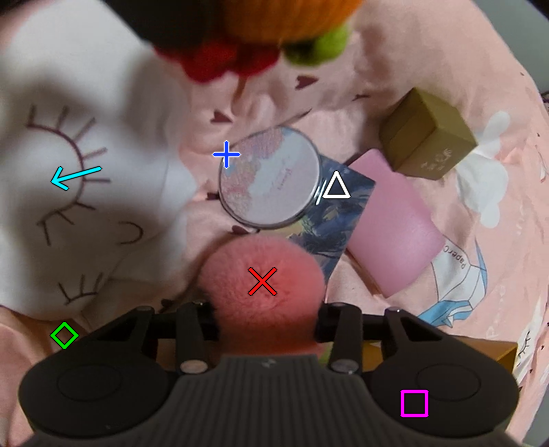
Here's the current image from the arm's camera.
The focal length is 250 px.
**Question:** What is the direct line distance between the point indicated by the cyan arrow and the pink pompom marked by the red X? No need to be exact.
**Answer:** 97 millimetres.

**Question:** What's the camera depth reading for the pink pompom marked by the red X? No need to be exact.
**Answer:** 110 millimetres.

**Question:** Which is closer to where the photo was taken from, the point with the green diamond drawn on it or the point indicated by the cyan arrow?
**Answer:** The point indicated by the cyan arrow.

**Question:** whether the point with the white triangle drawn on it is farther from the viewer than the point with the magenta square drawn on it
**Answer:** Yes.

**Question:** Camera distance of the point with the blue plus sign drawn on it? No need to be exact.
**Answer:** 172 millimetres.

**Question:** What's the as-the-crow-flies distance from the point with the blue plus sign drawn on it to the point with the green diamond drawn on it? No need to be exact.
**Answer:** 161 millimetres.

